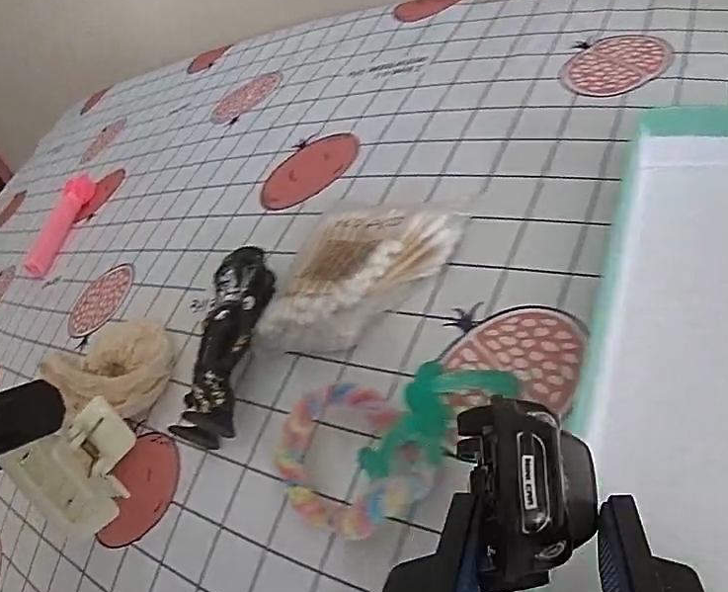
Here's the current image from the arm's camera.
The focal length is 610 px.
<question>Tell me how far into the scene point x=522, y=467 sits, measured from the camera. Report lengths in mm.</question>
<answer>Point x=522, y=467 sits about 106 mm away.</answer>
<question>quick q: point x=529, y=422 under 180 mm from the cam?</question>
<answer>yes</answer>
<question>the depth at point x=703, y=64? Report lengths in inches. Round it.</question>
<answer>Depth: 11 in.</answer>
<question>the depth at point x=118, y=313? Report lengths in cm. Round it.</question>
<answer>Point x=118, y=313 sits about 40 cm away.</answer>
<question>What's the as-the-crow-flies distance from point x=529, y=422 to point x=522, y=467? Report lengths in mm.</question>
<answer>The distance is about 10 mm.</answer>
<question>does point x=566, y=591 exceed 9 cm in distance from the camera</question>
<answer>yes</answer>
